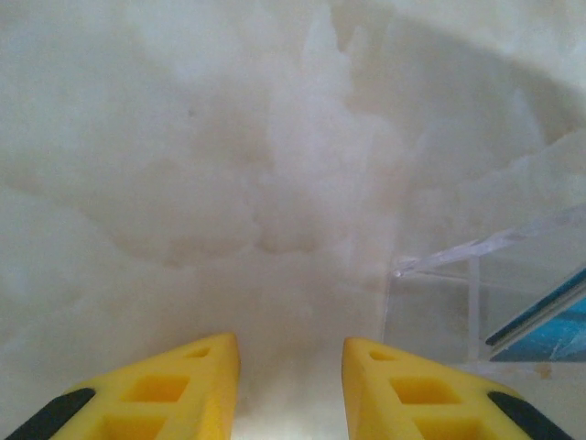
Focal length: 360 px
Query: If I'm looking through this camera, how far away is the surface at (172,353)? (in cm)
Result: 7.9 cm.
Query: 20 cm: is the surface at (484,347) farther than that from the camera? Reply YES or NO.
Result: NO.
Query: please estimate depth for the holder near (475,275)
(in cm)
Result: 12.5 cm.
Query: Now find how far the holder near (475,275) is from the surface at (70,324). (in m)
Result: 0.123 m.
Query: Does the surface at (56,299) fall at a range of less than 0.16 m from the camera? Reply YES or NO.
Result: YES.
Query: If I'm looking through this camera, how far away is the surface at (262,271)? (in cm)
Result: 9.7 cm.
